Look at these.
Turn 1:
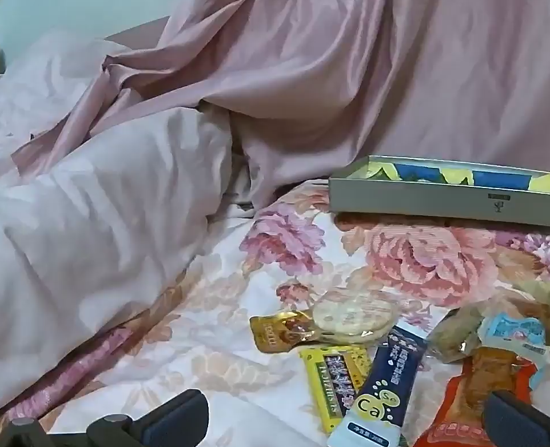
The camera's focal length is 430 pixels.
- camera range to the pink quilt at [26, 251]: 296mm
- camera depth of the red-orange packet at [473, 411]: 249mm
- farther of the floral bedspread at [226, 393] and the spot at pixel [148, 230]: the spot at pixel [148, 230]
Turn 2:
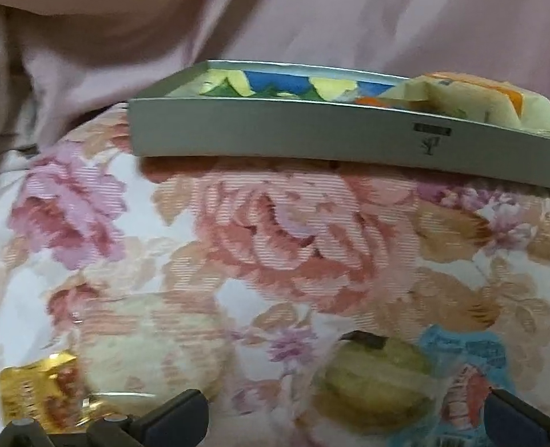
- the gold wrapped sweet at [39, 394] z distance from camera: 175mm
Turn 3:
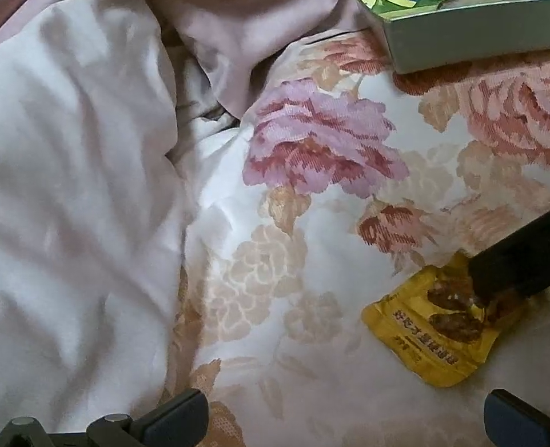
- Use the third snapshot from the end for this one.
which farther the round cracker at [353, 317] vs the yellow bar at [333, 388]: the round cracker
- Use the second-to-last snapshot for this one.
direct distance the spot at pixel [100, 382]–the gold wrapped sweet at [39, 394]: 50mm
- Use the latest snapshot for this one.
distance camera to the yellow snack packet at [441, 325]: 180mm
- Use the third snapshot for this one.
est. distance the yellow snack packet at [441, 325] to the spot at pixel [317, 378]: 63mm
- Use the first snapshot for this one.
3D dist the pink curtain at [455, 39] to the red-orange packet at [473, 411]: 655mm
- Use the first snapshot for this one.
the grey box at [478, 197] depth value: 400mm
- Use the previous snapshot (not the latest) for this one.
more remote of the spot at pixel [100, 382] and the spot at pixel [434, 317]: the spot at pixel [434, 317]
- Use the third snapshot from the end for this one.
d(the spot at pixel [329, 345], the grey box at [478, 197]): 215mm
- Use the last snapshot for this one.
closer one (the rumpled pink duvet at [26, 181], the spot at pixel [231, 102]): the rumpled pink duvet at [26, 181]
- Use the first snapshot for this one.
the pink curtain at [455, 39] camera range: 672mm
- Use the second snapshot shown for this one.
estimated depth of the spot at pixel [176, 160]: 277mm
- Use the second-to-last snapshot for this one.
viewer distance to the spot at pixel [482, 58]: 530mm
